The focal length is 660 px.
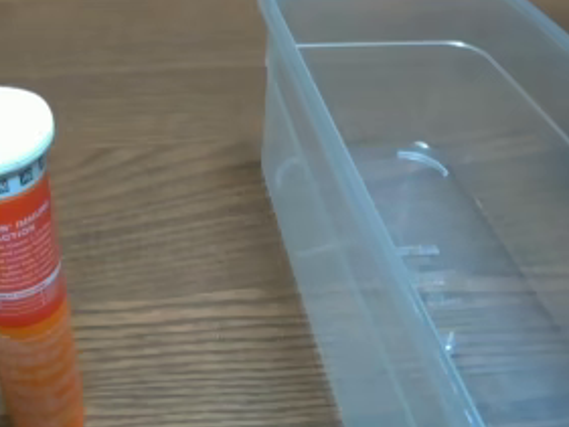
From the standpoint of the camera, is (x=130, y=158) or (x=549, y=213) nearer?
(x=549, y=213)

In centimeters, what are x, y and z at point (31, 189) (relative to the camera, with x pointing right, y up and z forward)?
(-6.2, 0.6, 15.6)

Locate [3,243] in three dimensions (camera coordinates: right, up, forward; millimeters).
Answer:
(-72, -8, 161)

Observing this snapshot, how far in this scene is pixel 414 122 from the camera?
394 mm

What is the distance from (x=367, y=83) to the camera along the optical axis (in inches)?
14.45

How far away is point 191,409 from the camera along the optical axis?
253 millimetres

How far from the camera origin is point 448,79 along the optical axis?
0.373m

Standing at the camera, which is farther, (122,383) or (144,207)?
(144,207)

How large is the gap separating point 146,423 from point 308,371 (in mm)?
71

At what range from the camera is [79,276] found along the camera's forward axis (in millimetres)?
300

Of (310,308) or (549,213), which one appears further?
(549,213)

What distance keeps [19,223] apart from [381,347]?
119mm

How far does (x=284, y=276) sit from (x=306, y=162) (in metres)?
0.075

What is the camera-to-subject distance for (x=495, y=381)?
11.15 inches

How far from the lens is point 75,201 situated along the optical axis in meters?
0.340

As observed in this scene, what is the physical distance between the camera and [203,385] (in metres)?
0.263

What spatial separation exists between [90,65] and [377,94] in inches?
7.86

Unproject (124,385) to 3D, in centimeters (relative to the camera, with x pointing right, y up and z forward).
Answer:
(-6.5, -7.0, 25.8)

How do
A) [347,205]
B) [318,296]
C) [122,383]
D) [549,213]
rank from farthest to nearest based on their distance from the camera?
[549,213]
[318,296]
[122,383]
[347,205]

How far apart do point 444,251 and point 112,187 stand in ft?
0.581

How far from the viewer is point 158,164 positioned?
0.370 m

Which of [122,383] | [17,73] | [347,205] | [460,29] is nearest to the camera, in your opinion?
[347,205]

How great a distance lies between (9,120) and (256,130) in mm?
260
